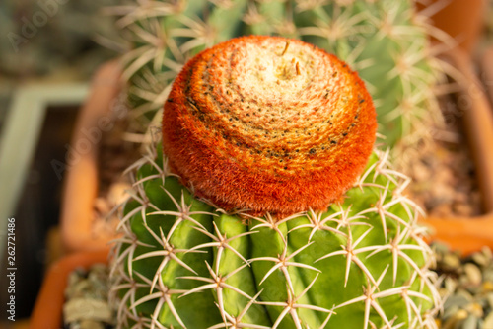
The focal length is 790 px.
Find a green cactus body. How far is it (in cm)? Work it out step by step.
Pixel: (273, 260)
Endpoints: (116, 257), (430, 260)
Size in the image = sqrt((430 - 116)^2 + (260 - 257)^2) = 314 px
Physical size ≈ 9.7 cm
Depth = focal length * physical size / size in the image = 790 * 9.7 / 314 = 24.4 cm
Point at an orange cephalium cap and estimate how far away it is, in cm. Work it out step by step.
Pixel: (267, 126)
Endpoints: (163, 119), (374, 132)
Size in the image = sqrt((374 - 163)^2 + (132 - 119)^2) = 211 px
Physical size ≈ 6.2 cm
Depth = focal length * physical size / size in the image = 790 * 6.2 / 211 = 23.2 cm
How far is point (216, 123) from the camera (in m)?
0.23
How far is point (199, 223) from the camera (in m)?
0.24
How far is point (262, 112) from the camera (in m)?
0.23
